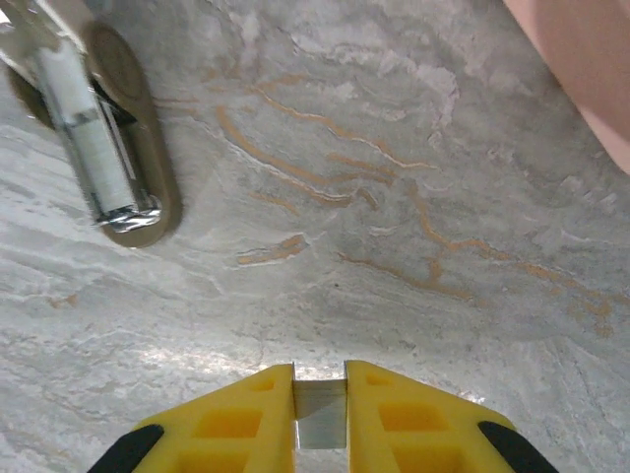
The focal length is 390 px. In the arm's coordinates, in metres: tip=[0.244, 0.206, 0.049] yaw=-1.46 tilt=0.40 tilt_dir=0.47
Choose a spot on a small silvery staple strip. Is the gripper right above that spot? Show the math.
Small silvery staple strip: pixel (320, 415)
Going straight down, the gripper lands at: (320, 382)
Gap right in the picture ≈ -0.001 m
Gap up in the picture ≈ -0.008 m
Picture right, in the arm's axes = (cos(yaw), sin(yaw)) = (cos(-1.46), sin(-1.46)) = (0.111, -0.994)
Picture up, in the arm's axes = (-sin(yaw), cos(yaw)) = (0.994, 0.111)
Move = gap right * picture right + gap up * picture up = -0.001 * (0.111, -0.994) + (-0.008) * (0.994, 0.111) = (-0.008, 0.000) m
New position = tip + move = (0.244, 0.206) + (-0.008, 0.000) = (0.236, 0.206) m
Distance to move = sqrt((-0.008)^2 + 0.000^2) = 0.008 m
Lined up (within 0.02 m)? 0.008 < 0.02, so yes
